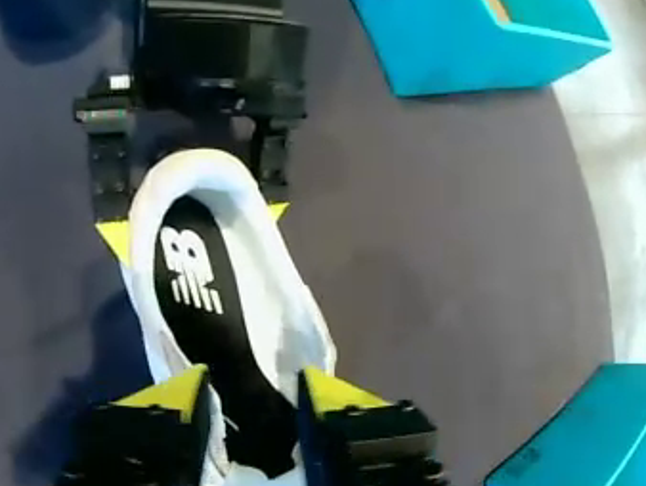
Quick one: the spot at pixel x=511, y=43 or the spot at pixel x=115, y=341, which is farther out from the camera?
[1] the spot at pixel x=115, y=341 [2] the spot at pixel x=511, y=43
2
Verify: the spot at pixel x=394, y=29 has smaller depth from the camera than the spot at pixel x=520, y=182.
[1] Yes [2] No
1
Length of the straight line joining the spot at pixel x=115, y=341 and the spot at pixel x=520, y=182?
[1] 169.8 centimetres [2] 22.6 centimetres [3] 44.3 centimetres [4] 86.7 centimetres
3
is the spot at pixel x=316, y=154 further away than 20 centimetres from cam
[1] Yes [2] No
1
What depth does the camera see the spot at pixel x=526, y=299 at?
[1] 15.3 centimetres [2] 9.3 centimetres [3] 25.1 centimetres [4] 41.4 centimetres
4
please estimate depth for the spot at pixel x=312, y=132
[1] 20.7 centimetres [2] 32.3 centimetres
2
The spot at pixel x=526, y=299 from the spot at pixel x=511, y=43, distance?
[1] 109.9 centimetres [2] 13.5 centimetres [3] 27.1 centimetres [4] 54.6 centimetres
3
